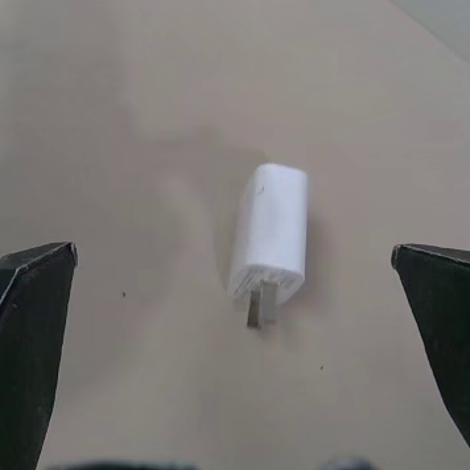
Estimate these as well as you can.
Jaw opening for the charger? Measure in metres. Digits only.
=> 0.030
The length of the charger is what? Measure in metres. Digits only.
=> 0.071
